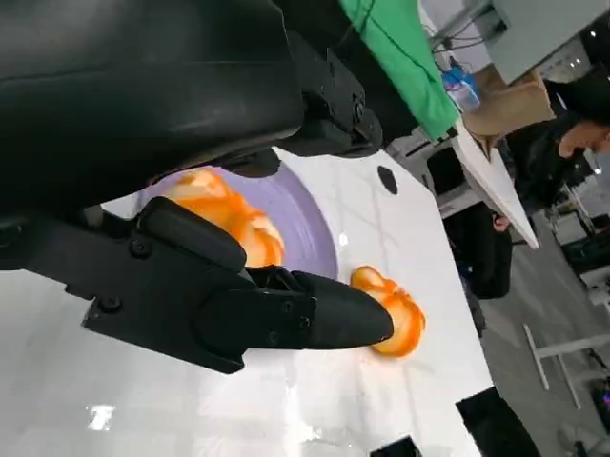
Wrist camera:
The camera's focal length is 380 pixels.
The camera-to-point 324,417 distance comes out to 31.2 cm.
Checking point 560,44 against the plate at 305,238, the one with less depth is the plate at 305,238.
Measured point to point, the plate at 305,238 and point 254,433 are 18.9 cm apart.
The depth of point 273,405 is 28.1 cm.
